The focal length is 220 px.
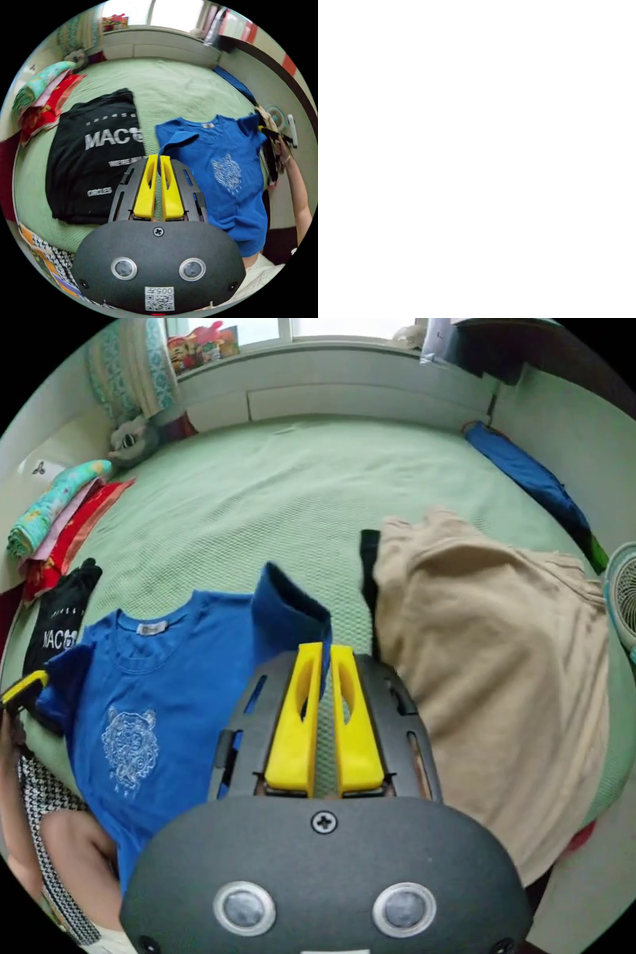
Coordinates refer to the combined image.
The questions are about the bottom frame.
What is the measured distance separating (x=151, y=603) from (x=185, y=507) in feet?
1.01

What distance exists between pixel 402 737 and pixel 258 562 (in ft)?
1.14

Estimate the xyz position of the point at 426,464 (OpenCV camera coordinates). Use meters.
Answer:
(0.316, -0.533, 0.517)

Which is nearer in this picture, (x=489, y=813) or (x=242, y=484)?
(x=489, y=813)

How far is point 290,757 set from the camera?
2.52 inches

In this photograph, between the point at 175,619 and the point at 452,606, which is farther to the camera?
the point at 175,619

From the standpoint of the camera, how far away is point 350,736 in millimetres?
70

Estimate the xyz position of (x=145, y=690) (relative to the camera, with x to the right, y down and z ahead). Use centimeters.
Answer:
(-26.3, 7.4, 27.5)

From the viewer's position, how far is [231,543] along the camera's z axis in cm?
38.2

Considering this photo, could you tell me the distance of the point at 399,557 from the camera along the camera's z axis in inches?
5.38

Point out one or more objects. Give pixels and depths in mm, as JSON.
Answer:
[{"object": "blue t-shirt", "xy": [139, 721], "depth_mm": 256}]

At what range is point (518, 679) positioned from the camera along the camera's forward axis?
8.9cm

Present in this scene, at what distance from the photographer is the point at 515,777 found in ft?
0.26

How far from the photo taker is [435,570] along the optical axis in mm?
110

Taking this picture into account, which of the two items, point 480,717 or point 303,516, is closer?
point 480,717

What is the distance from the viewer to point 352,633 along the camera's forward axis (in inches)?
10.80

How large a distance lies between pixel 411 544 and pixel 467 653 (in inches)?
3.16

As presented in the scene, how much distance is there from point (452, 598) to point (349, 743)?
0.304 ft
